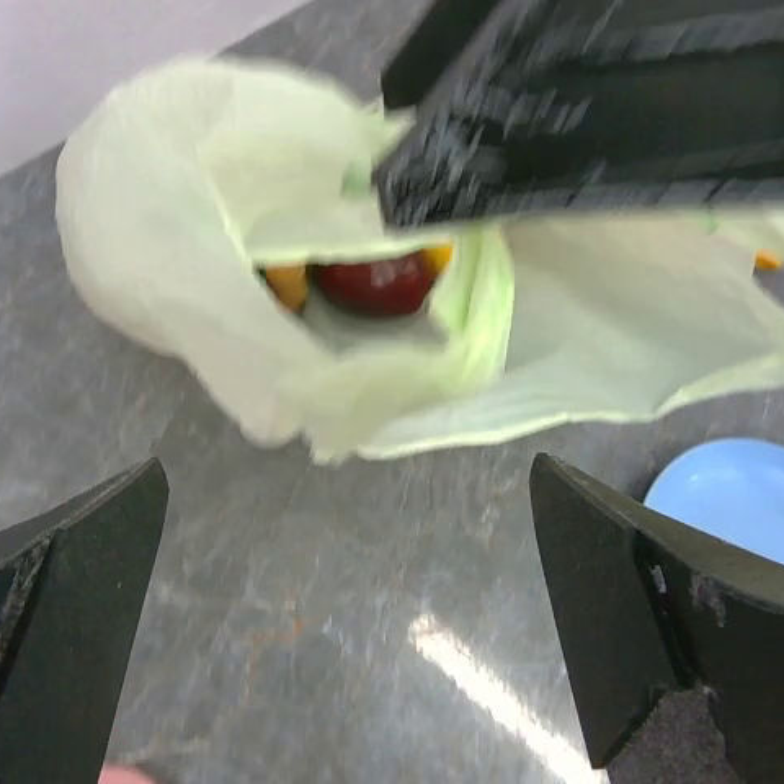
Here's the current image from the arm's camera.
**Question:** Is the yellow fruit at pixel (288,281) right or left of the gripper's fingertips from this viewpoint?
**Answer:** left

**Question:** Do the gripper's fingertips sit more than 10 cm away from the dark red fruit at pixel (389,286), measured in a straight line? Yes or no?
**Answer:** yes

